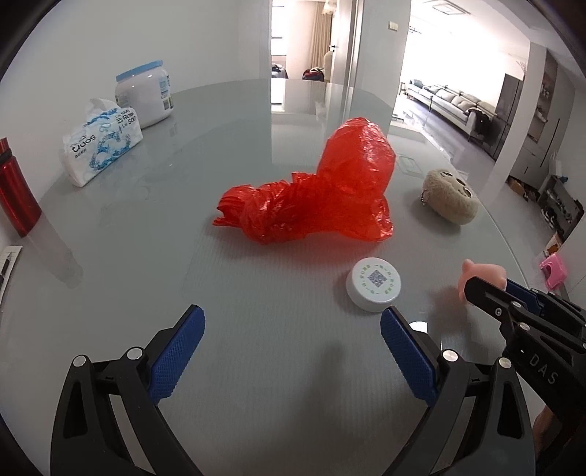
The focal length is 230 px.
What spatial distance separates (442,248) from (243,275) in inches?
7.36

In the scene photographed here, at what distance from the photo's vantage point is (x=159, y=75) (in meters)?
0.332

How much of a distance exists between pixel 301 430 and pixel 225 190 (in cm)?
22.2

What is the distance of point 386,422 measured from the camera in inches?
3.72

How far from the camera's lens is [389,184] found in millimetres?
248

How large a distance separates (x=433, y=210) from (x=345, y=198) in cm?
15.5

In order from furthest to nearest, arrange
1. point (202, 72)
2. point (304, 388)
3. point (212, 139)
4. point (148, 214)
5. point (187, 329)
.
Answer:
point (202, 72) → point (212, 139) → point (148, 214) → point (304, 388) → point (187, 329)

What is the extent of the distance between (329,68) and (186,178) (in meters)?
3.601

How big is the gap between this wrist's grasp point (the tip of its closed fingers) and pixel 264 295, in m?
0.028

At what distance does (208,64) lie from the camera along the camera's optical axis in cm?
113.1

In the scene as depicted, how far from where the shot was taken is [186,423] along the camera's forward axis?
90 mm

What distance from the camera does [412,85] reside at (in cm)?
438.1

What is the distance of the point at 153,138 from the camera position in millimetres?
341

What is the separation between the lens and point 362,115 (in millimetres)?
440

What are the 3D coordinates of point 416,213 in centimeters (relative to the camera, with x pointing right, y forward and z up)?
(13.4, 21.7, 3.4)

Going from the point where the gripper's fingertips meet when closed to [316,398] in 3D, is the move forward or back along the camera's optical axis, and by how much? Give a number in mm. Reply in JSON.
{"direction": "back", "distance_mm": 23}

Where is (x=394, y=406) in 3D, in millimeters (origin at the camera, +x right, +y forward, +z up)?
(62, 101, -99)

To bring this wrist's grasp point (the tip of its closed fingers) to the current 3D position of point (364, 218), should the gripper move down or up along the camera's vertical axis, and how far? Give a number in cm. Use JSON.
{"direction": "up", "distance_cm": 5.2}

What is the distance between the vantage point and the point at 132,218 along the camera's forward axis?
196mm

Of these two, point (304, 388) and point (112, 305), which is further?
point (112, 305)

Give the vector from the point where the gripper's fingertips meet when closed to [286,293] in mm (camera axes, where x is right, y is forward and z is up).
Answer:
(-5, 22, 2)

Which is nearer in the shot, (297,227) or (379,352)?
(379,352)

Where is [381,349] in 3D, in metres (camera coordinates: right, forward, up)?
(0.057, 0.127, -0.068)

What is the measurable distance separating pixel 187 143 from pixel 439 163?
428mm

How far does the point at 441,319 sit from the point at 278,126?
0.369 m

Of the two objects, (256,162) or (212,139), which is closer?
(256,162)

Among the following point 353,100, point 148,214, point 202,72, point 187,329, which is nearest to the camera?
point 187,329
